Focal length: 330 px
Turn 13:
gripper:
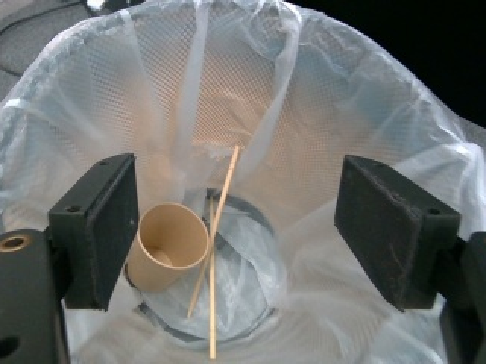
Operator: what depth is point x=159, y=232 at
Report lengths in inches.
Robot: 14.0 in.
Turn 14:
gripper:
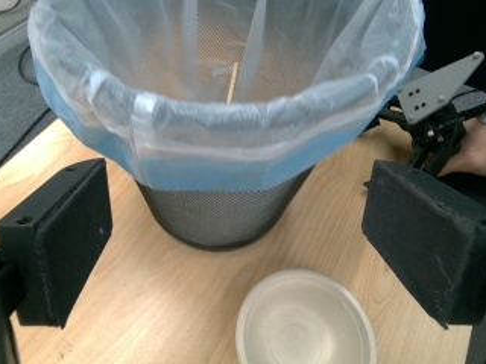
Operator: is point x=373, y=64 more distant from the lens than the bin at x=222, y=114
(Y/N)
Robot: Y.
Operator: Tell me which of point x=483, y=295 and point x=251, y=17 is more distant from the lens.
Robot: Point x=251, y=17.
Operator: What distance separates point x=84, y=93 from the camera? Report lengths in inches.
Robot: 6.3 in.
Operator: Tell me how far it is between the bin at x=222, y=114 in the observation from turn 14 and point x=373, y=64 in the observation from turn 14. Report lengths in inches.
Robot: 3.6 in.
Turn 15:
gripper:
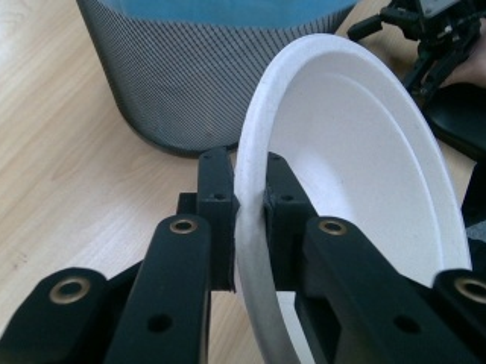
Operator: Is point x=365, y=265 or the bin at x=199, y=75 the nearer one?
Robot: Point x=365, y=265.
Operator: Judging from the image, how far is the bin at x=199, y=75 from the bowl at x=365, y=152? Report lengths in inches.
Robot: 4.5 in.
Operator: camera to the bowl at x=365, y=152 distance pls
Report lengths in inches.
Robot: 8.2 in.
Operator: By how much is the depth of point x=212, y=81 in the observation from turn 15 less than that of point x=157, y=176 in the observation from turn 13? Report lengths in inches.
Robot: 3.9 in.
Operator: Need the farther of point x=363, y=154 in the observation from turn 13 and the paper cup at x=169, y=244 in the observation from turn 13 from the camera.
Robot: The paper cup at x=169, y=244 in the observation from turn 13.
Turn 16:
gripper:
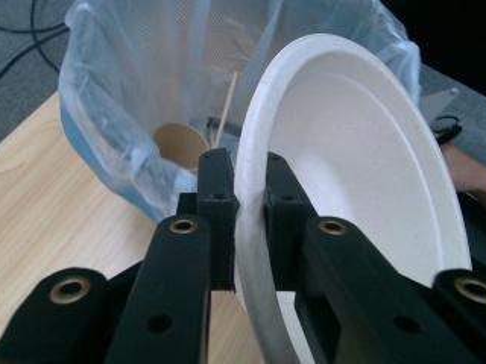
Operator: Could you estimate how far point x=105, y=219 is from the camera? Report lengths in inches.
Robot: 16.6 in.
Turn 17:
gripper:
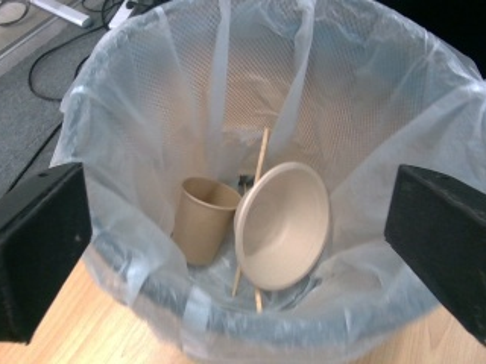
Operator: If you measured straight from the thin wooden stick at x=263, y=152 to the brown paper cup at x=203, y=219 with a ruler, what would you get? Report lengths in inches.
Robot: 3.9 in.
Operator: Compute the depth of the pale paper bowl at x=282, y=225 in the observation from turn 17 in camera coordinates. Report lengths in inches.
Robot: 14.0 in.
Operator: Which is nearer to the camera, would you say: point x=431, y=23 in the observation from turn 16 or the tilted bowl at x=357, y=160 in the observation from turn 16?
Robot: The tilted bowl at x=357, y=160 in the observation from turn 16.
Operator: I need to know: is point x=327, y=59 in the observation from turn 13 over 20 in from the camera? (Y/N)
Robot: N.
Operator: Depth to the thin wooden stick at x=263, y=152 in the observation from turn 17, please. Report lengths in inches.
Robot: 14.5 in.
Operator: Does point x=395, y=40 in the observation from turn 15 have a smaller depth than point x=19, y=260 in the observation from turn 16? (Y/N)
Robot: N.
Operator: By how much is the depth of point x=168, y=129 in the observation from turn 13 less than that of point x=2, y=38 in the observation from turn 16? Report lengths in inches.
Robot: 35.1 in.
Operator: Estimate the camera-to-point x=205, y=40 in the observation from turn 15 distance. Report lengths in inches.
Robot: 7.0 in.
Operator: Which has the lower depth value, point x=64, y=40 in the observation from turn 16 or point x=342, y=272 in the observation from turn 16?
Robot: Point x=342, y=272 in the observation from turn 16.
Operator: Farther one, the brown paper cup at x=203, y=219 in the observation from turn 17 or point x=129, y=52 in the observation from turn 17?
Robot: The brown paper cup at x=203, y=219 in the observation from turn 17.
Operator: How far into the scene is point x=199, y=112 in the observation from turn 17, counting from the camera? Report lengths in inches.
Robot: 12.2 in.
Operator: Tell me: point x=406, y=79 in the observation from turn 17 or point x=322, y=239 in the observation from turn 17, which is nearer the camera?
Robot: Point x=406, y=79 in the observation from turn 17.
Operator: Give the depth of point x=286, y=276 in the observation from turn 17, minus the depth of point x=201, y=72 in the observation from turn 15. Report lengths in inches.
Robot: 5.6 in.
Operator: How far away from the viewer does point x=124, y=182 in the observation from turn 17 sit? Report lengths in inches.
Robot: 7.9 in.
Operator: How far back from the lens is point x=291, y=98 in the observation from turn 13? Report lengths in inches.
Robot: 10.1 in.
